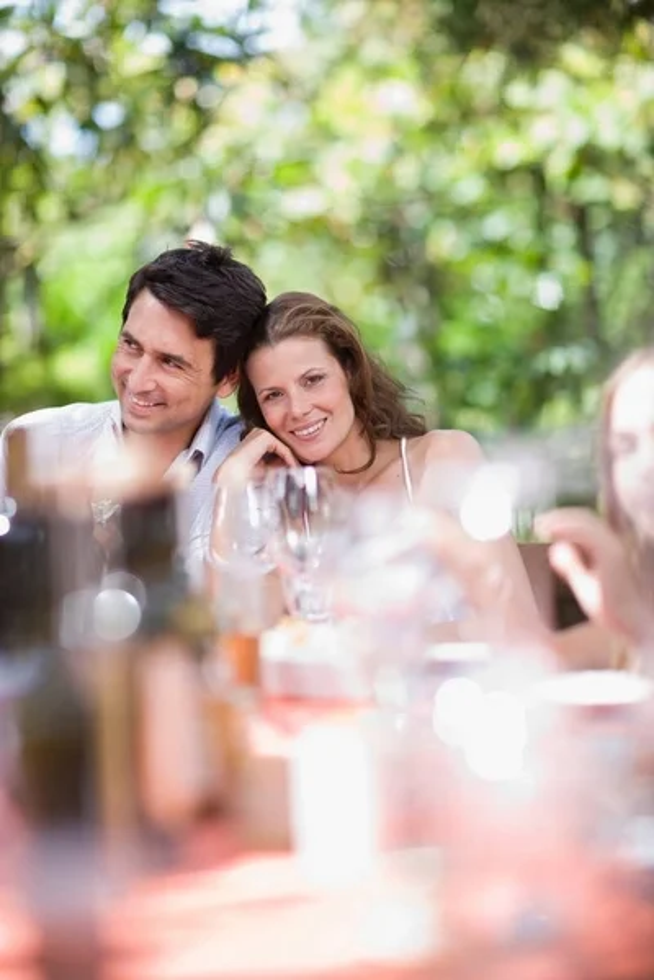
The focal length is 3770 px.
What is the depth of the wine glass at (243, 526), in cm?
445.7
